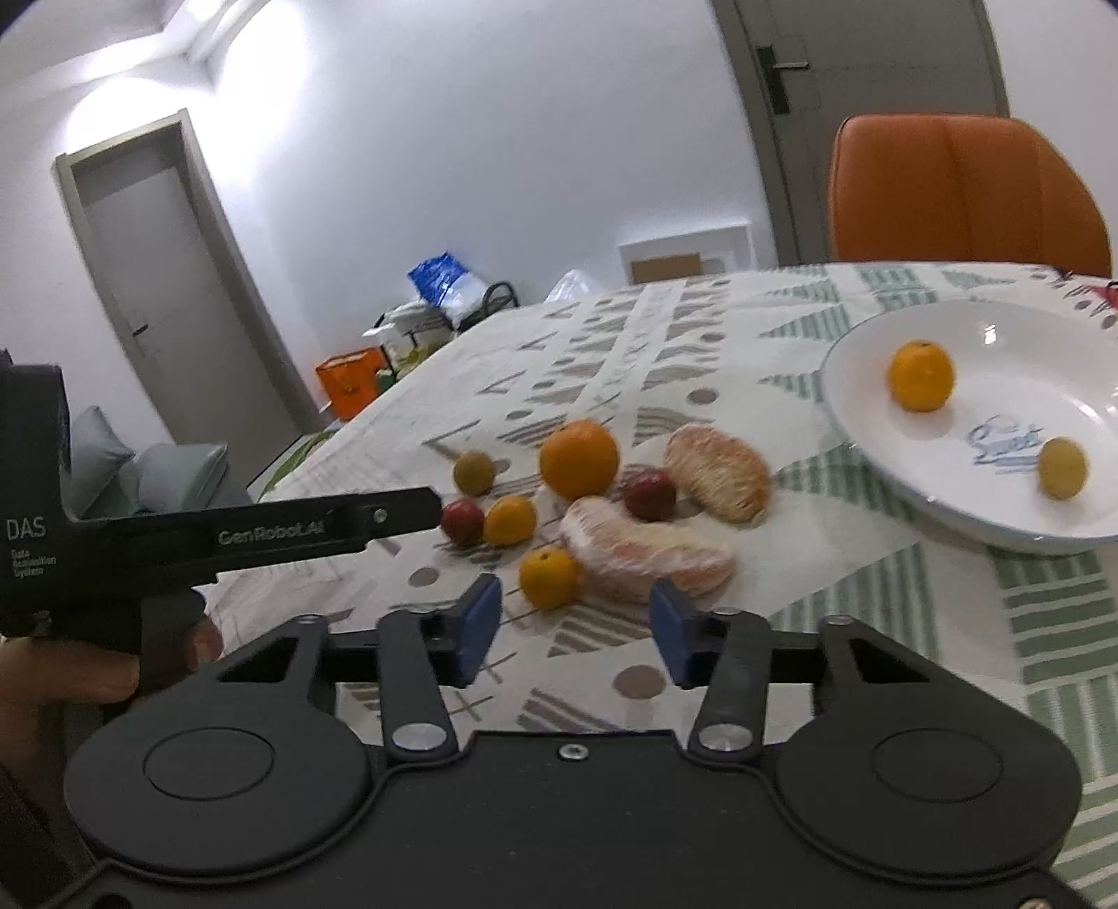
(1) Which way, left or right in the camera's view, would the small orange at (922, 370) move if kicked on the side turned away from the yellow fruit at (549, 573)?
Solution: Left.
(2) If this photo were rotated 180 degrees, would the small orange at (922, 370) end up to the left or right of the yellow fruit at (549, 573)?
Solution: Left.
